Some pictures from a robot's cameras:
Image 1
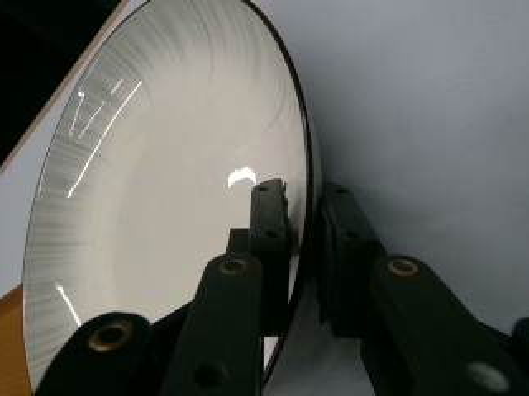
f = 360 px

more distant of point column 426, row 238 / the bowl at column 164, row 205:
The bowl at column 164, row 205.
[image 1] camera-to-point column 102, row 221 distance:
8 inches.
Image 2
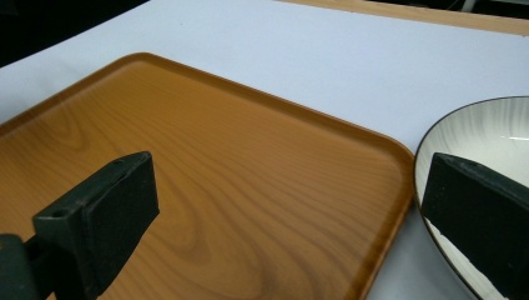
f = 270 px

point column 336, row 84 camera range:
11 inches.
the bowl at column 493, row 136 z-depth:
8 inches.
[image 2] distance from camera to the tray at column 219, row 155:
9 inches.
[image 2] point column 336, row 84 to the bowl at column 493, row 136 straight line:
5 inches.
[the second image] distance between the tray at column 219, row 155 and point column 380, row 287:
6 inches.
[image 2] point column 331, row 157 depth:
9 inches.
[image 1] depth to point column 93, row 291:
7 inches.
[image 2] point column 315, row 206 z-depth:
7 inches.
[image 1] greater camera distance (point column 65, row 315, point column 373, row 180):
Point column 65, row 315.
